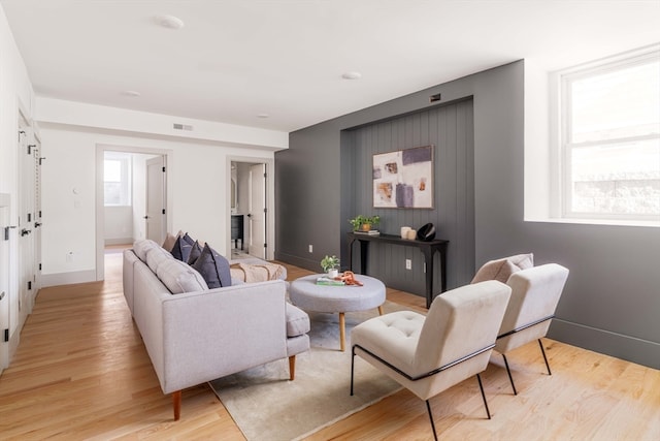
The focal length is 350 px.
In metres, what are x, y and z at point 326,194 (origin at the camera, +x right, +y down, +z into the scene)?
(-0.06, -0.42, 5.66)

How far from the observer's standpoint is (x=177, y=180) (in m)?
5.94

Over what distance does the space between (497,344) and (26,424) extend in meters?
2.71

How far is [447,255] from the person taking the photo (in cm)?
407

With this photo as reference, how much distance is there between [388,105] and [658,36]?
8.36 feet

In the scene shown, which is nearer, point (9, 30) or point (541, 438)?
point (541, 438)

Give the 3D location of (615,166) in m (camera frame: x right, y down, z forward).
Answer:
(2.46, -0.46, 3.01)

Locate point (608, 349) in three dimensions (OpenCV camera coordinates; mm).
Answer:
(2184, 1009, 2727)

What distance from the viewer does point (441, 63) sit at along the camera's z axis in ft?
10.8

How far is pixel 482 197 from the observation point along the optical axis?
3.49 meters

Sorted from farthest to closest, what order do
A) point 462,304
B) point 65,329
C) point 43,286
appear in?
1. point 43,286
2. point 65,329
3. point 462,304

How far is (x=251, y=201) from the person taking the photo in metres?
7.61

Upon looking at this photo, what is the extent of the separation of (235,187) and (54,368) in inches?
250

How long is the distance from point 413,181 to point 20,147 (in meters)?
4.05

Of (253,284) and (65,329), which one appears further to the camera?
(65,329)

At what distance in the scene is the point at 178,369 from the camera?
1.83m

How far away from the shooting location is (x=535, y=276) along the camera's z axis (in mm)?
2094

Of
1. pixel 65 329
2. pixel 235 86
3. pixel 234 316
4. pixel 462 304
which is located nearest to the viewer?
pixel 462 304

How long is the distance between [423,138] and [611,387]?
3025 mm

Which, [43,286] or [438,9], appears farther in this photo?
[43,286]

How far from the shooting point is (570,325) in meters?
2.95

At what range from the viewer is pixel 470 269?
387 centimetres

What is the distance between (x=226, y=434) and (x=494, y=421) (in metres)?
1.43
